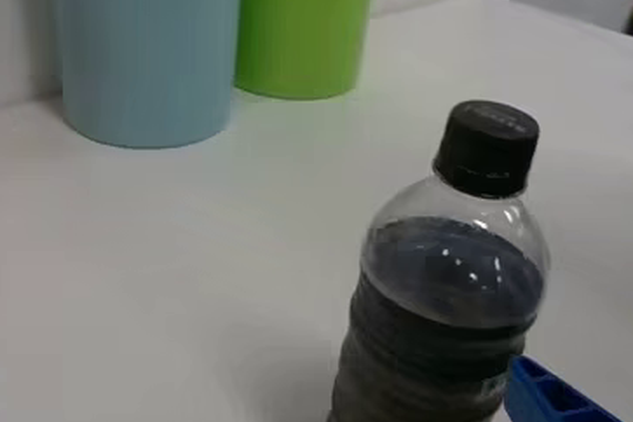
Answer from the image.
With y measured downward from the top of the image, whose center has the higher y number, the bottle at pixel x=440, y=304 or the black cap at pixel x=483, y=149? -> The bottle
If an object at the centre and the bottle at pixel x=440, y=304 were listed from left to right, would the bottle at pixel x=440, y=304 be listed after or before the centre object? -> After
